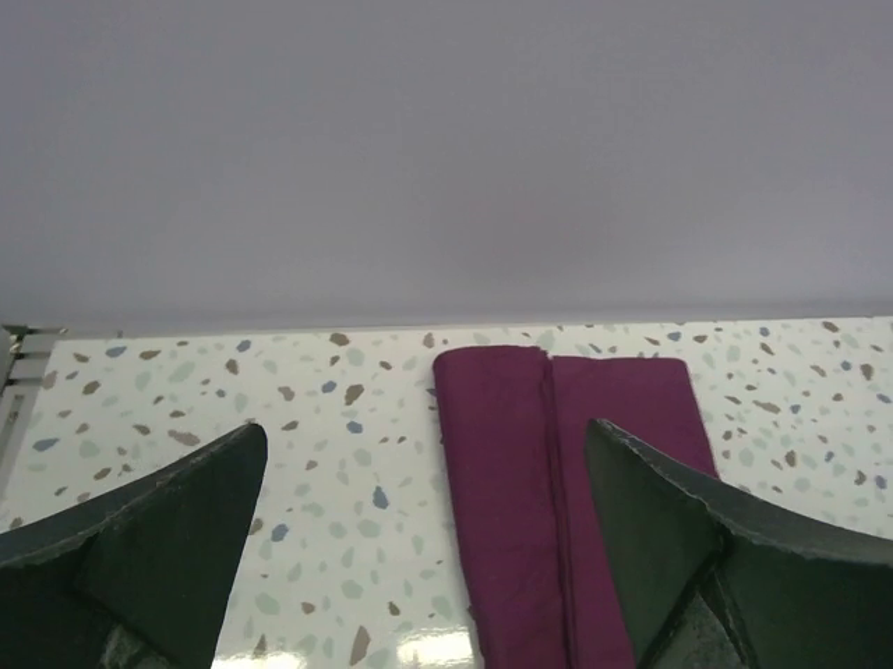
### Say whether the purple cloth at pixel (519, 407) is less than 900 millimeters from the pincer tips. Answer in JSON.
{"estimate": true}

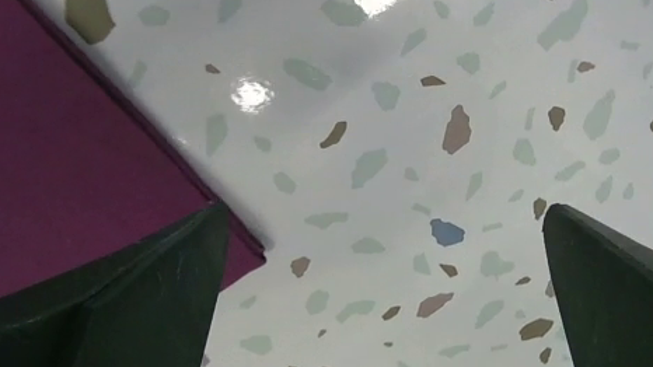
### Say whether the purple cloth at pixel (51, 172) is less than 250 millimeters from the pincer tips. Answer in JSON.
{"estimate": true}

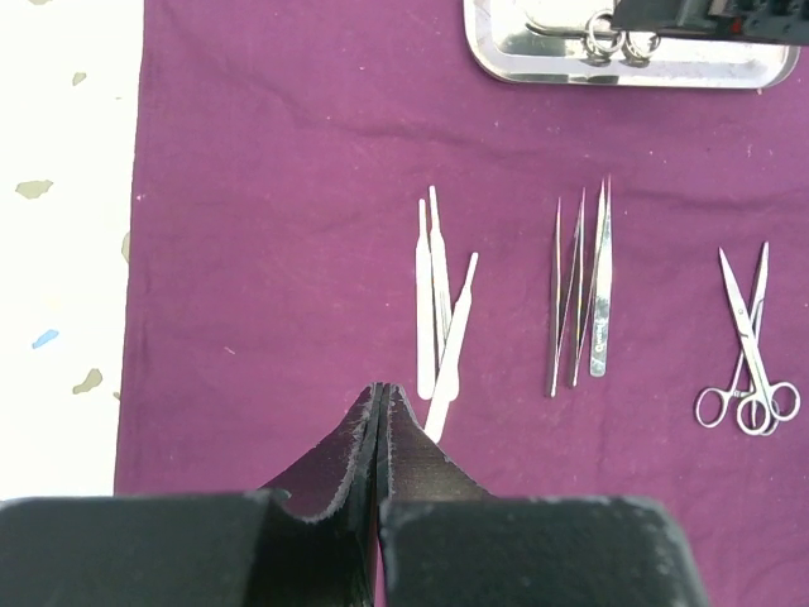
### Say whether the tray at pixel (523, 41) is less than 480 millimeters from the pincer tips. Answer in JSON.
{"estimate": true}

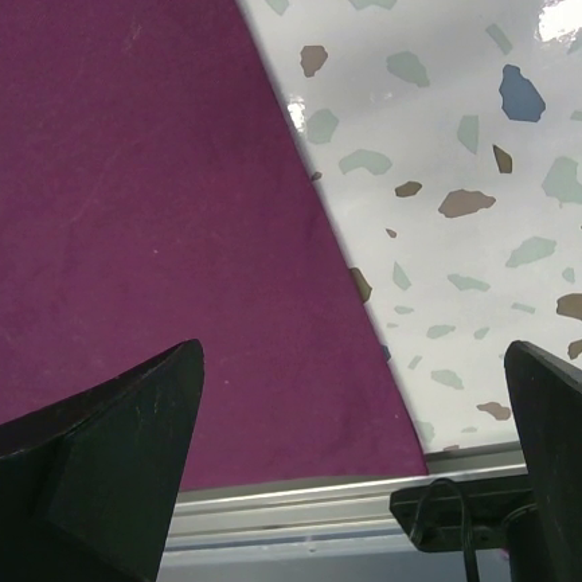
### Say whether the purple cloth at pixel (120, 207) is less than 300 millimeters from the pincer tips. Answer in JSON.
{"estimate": true}

